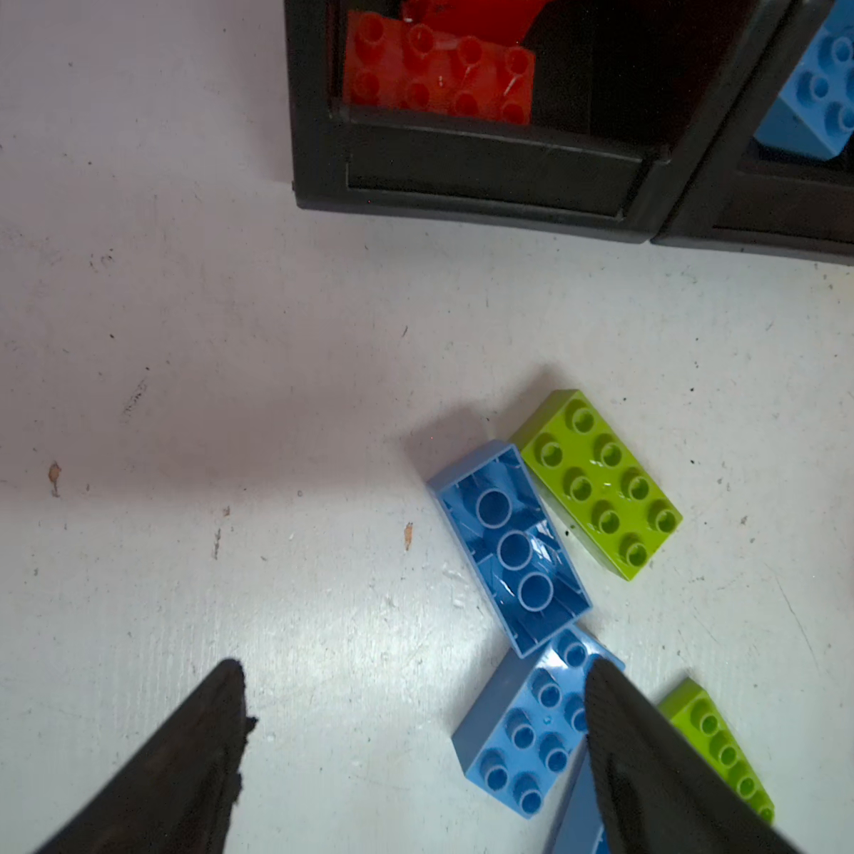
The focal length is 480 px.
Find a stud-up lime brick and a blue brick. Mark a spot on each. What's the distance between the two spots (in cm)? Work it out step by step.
Stud-up lime brick: pixel (603, 492), depth ≈ 17.6 cm
Blue brick: pixel (484, 489), depth ≈ 16.4 cm
Difference across the image ≈ 4.5 cm
Depth difference = 17.6 - 16.4 = 1.2 cm
Distance = √(difference across the image² + depth difference²) = √(4.5² + 1.2²) = 4.7 cm
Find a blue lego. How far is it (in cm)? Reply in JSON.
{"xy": [821, 103], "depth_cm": 18.3}
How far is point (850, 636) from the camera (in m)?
0.219
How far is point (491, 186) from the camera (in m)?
0.148
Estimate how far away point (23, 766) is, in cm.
16.3
